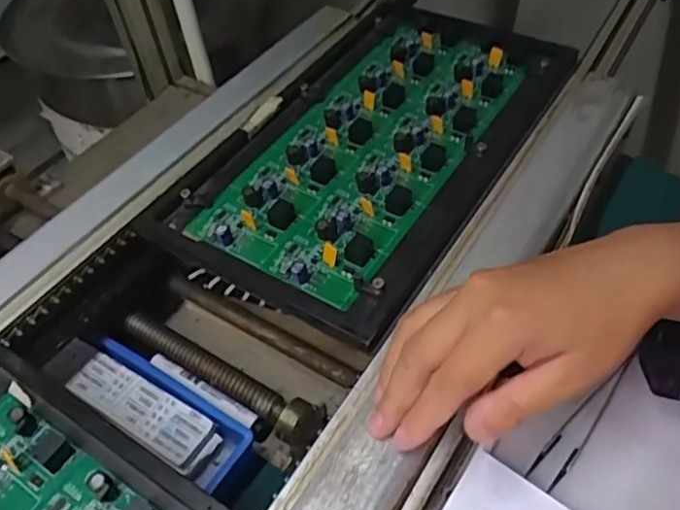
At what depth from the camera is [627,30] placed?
51.3 cm

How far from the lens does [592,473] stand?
0.303m

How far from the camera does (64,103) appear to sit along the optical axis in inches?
39.79

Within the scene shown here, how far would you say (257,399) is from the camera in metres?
0.407

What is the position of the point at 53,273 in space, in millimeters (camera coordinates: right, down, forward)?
(-185, 12, 392)

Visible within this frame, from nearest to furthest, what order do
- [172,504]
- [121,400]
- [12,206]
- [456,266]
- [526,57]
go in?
[172,504]
[456,266]
[121,400]
[526,57]
[12,206]

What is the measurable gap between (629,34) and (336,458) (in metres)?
0.441

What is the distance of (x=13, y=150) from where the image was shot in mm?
2534

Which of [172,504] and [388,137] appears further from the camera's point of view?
[388,137]

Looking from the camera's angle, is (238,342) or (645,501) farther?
(238,342)

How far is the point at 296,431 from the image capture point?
1.266 feet

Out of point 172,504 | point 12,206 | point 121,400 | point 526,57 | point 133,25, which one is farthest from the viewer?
point 133,25

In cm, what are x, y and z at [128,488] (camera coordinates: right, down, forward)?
(-10.5, 11.6, 30.3)

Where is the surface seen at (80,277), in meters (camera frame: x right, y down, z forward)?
(-0.173, 0.015, 0.403)

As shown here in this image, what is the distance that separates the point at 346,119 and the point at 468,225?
0.499 ft

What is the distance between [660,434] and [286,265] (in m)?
0.232

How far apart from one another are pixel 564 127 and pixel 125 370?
0.360 meters

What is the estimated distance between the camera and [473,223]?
0.393 metres

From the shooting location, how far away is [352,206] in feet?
1.369

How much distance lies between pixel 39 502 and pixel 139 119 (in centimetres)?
50.4

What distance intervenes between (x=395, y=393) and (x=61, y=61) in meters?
0.974

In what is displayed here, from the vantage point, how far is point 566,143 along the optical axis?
42.6 centimetres

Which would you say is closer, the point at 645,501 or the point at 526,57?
the point at 645,501
